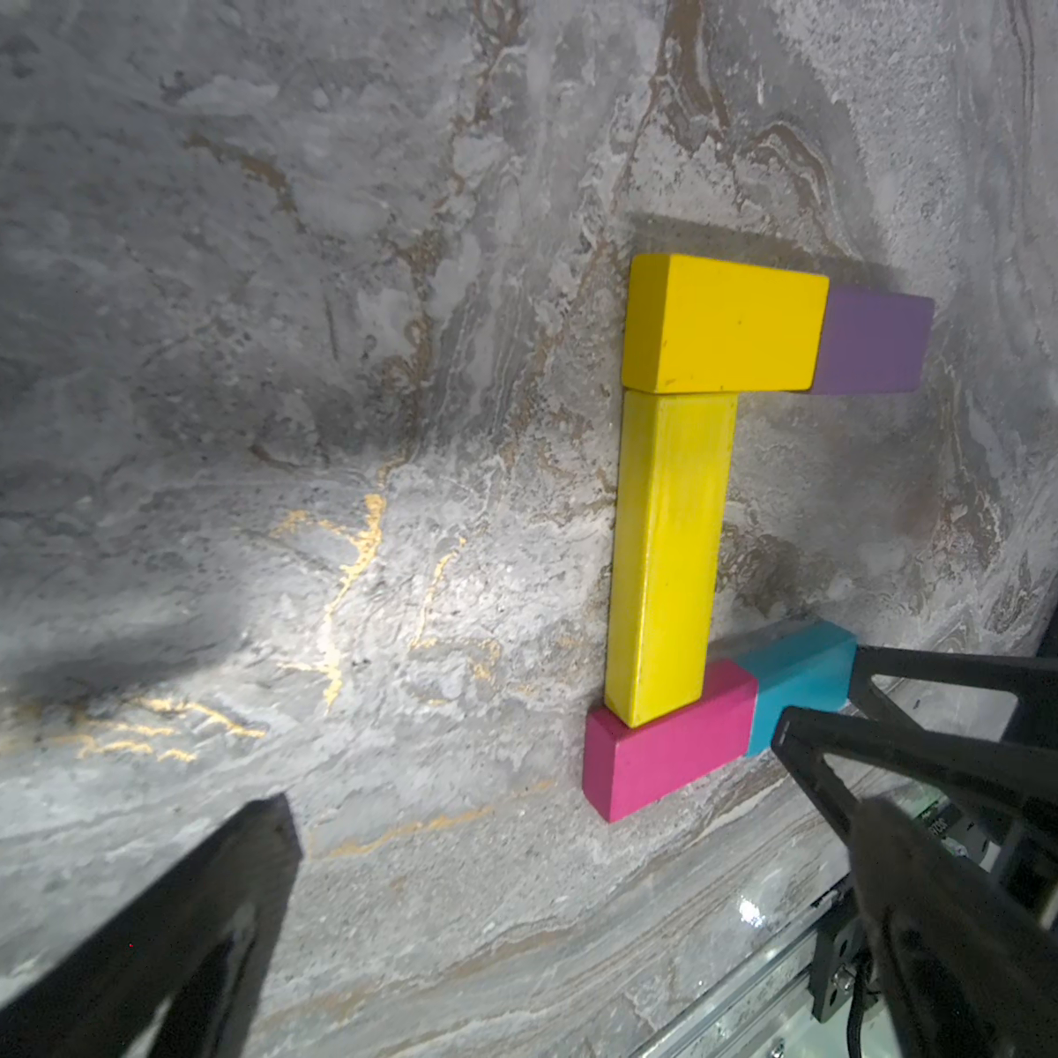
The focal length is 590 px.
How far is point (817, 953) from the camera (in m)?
0.318
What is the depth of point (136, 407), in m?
0.099
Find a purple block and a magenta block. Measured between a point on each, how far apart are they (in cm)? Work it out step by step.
Purple block: at (875, 332), depth: about 18.3 cm
Magenta block: at (646, 762), depth: about 17.6 cm
Offset across the image: about 14.1 cm
Depth offset = 18.3 - 17.6 = 0.7 cm
Straight-line distance = sqrt(offset across the image^2 + depth offset^2) = sqrt(14.1^2 + 0.7^2) = 14.1 cm
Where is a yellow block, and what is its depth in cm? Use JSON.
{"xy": [722, 324], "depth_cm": 14.7}
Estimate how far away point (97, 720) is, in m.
0.108
